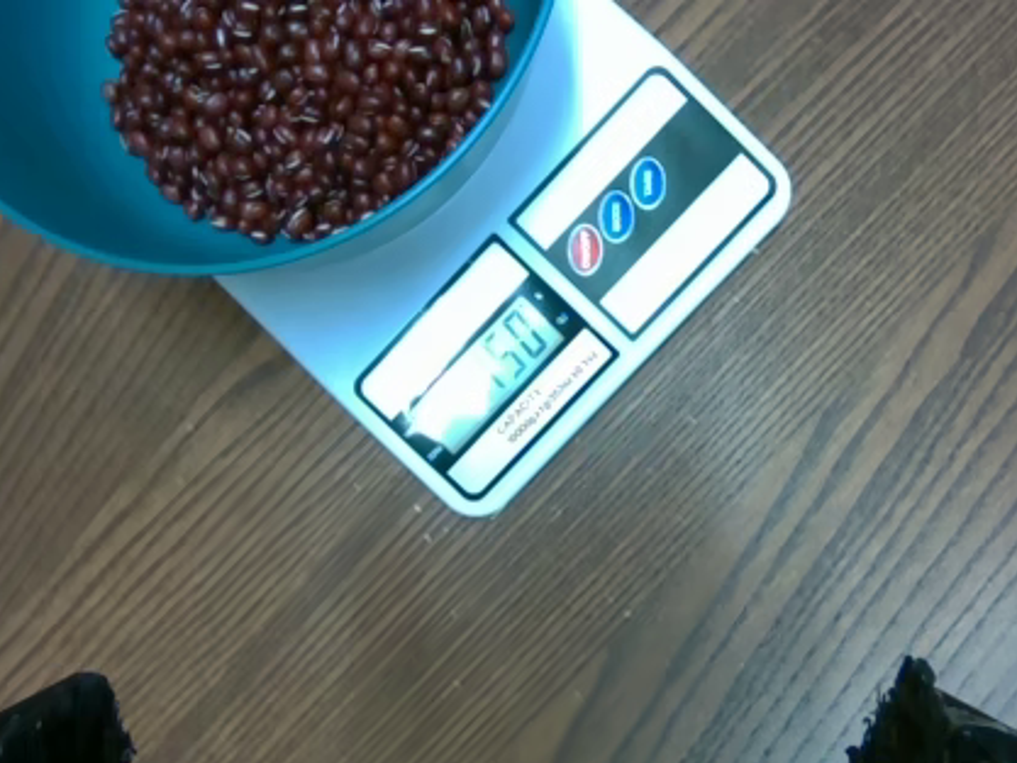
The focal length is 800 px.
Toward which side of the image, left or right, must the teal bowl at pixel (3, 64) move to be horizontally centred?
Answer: right
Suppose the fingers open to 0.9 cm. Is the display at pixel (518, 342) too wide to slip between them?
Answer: Yes.
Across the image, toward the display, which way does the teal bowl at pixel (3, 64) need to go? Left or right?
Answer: right
